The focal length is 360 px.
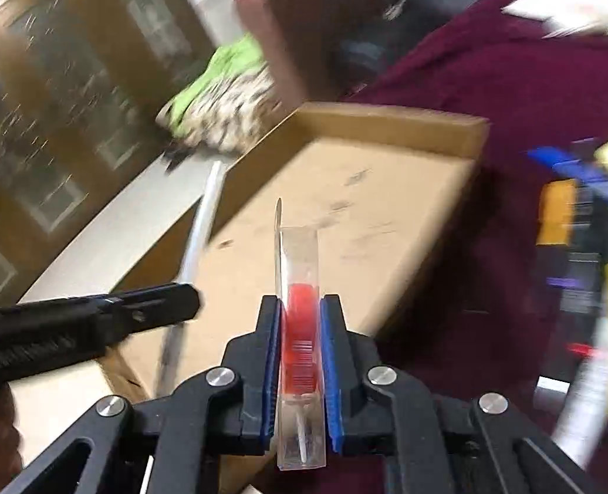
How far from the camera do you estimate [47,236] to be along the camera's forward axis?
96.14 inches

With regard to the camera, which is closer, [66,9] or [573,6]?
[573,6]

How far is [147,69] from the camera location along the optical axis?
8.541ft

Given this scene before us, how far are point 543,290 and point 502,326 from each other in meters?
0.031

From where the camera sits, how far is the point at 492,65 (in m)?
0.353

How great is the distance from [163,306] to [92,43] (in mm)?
3091

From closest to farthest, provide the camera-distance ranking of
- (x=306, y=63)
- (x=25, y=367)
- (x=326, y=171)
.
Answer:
(x=25, y=367) → (x=326, y=171) → (x=306, y=63)

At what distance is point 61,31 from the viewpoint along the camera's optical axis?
1.984m

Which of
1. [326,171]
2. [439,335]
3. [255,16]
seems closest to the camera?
[439,335]

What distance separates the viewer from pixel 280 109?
5.022ft

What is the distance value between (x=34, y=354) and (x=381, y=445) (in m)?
0.100

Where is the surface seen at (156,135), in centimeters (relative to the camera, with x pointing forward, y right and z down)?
(285.5, -129.5, -95.5)

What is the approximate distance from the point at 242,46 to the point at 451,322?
2311 millimetres

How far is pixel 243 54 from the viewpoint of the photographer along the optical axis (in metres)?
2.003

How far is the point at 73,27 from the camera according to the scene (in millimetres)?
2033

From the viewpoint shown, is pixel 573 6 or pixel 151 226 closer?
pixel 573 6

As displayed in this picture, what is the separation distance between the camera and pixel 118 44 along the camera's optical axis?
2.346 m

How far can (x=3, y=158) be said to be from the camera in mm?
2017

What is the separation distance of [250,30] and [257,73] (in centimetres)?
67.3

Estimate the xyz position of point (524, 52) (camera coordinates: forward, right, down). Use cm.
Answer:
(34.7, 28.5, -24.0)

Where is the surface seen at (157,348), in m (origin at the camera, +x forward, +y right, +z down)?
(0.256, -0.112, 0.081)

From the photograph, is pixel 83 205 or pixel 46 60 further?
pixel 83 205

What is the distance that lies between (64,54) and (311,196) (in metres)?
2.974
